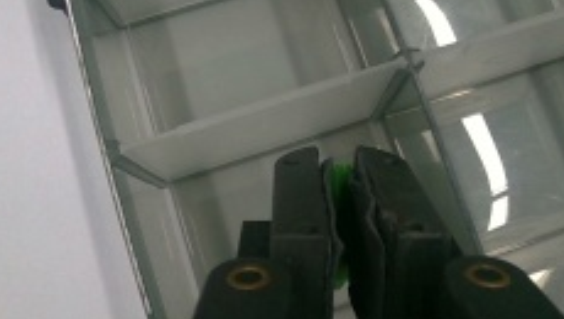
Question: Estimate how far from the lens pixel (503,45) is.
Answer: I'd estimate 12.0 cm.

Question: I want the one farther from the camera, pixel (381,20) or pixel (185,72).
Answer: The more distant is pixel (185,72).

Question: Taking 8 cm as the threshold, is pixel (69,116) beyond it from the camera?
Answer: Yes

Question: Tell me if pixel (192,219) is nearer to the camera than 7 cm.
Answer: No

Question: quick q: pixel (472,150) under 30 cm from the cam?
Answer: Yes

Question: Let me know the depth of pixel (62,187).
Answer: Looks like 15.0 cm.

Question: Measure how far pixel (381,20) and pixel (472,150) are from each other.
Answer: Somewhere around 5.1 cm.

